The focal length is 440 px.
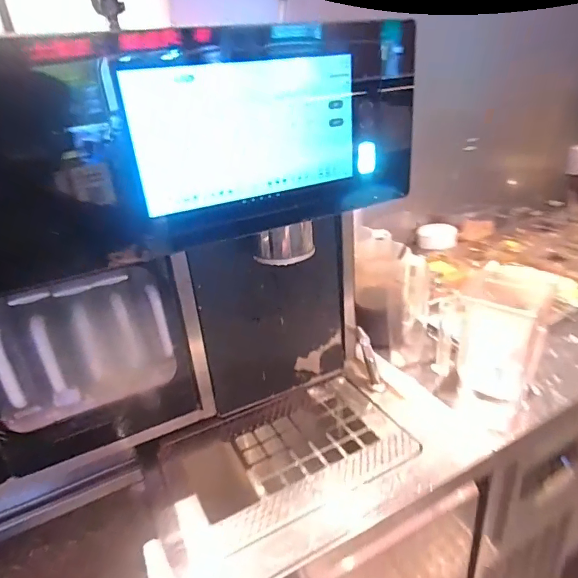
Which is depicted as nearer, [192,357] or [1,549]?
[192,357]

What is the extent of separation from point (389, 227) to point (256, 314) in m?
0.82

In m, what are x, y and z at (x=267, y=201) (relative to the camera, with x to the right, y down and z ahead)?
(-0.028, -0.117, 0.585)

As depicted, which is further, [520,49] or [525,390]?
[520,49]

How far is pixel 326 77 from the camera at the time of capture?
1.824 feet

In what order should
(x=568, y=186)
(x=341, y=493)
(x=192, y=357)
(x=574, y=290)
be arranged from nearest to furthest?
(x=341, y=493) → (x=192, y=357) → (x=574, y=290) → (x=568, y=186)

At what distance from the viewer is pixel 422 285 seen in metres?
0.97

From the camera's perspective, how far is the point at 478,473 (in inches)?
30.78

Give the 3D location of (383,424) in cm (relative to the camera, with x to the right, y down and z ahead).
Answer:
(18.5, 26.5, 85.5)

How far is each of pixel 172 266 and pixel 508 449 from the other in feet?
2.22

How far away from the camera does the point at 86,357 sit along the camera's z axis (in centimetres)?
75.9

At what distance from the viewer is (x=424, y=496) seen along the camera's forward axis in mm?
708

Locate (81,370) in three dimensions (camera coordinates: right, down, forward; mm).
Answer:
(-362, 141, 763)

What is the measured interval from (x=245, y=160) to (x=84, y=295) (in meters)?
0.37

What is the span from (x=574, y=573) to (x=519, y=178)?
1.53m

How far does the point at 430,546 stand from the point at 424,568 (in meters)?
0.06

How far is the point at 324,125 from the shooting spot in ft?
1.90

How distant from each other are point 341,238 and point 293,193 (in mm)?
288

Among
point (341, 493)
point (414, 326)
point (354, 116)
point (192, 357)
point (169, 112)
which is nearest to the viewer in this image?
point (169, 112)

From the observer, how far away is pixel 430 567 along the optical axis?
1.27 meters

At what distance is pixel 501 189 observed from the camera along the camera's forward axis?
2044 millimetres

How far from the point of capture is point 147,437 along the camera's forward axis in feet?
2.73

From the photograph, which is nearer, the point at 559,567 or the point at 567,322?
the point at 567,322
